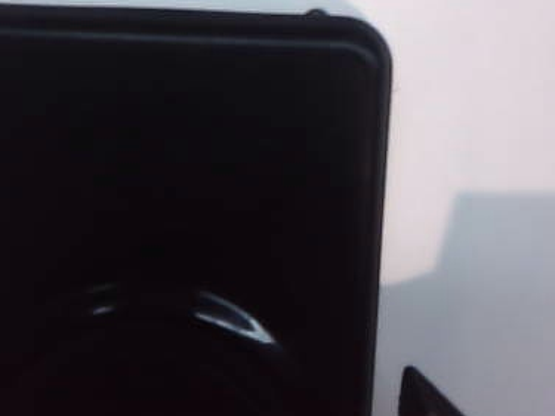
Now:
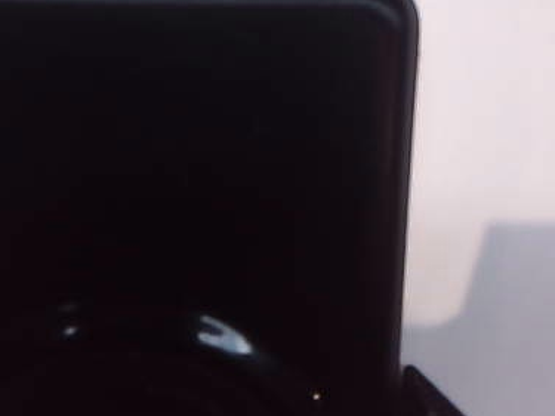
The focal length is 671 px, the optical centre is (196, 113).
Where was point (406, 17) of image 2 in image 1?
[381, 59]
